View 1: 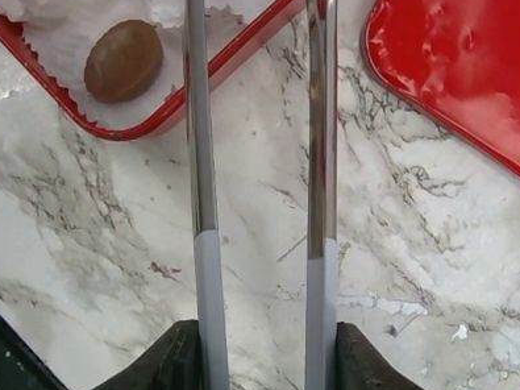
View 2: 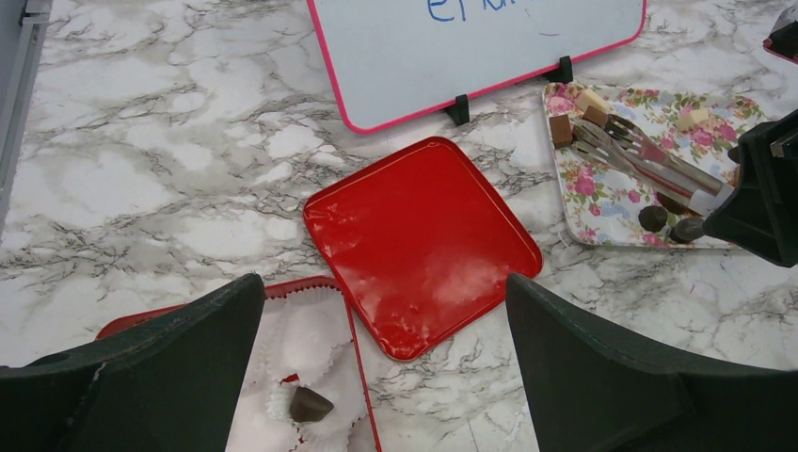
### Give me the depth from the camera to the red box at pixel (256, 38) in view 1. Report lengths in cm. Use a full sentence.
From where the picture was taken, the red box at pixel (256, 38) in view 1 is about 22 cm away.

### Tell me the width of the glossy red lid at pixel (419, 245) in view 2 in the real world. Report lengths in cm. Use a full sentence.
The glossy red lid at pixel (419, 245) in view 2 is approximately 19 cm in width.

